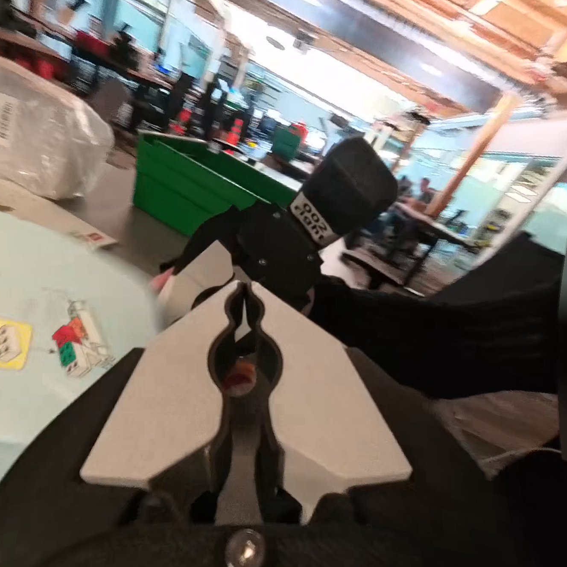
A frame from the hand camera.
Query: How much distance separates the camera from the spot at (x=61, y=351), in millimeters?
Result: ~174 mm
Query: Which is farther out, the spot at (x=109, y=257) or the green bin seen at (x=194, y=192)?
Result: the green bin seen at (x=194, y=192)
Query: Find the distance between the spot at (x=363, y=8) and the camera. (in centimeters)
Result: ~518 cm
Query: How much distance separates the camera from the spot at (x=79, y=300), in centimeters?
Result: ~16 cm
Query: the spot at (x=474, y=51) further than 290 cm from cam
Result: yes
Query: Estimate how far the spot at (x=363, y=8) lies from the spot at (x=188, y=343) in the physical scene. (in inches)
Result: ~249 in
